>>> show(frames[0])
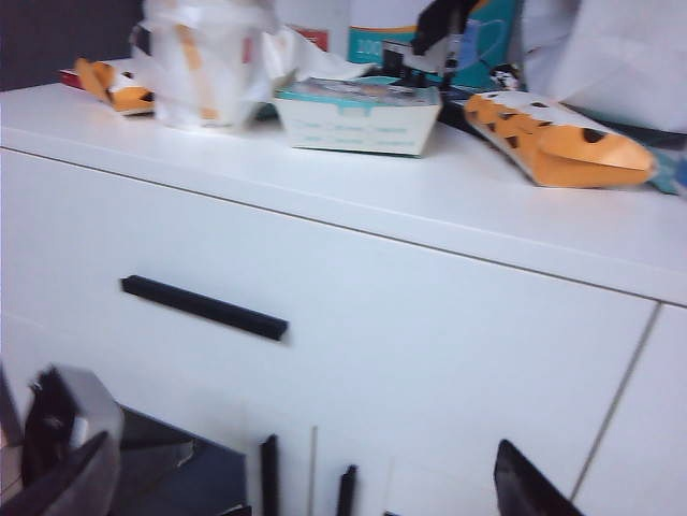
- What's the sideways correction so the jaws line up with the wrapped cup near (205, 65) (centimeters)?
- 11.2 cm left
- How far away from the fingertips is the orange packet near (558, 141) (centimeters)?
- 29.3 cm
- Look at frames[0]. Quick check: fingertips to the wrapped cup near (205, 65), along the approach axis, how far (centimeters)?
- 34.4 cm
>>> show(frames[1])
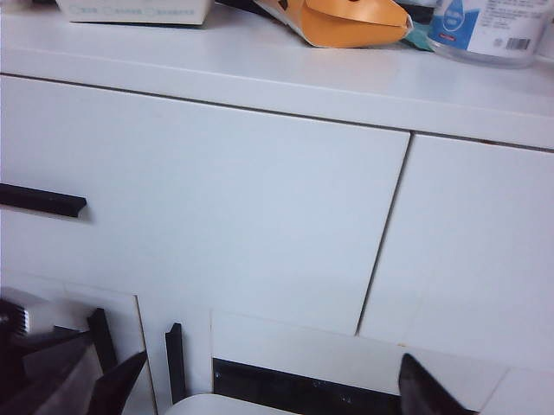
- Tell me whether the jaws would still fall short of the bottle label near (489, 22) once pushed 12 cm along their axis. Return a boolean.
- true
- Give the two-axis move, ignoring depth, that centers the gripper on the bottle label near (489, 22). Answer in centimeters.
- 14.8 cm right; 4.7 cm up
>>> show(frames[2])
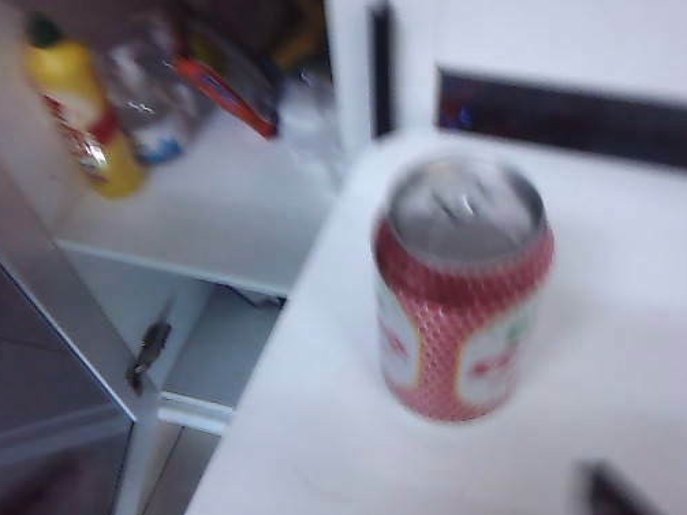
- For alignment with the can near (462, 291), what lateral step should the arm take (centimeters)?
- 2.9 cm right
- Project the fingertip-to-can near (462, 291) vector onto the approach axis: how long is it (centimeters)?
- 10.0 cm
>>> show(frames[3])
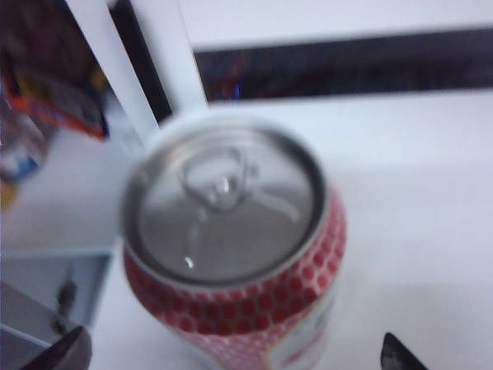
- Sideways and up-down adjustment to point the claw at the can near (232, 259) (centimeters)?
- 0.0 cm left; 2.0 cm up
